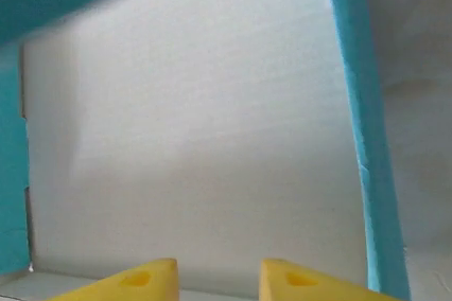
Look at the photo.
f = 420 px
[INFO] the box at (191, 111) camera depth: 0.182 m
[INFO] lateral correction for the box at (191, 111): left
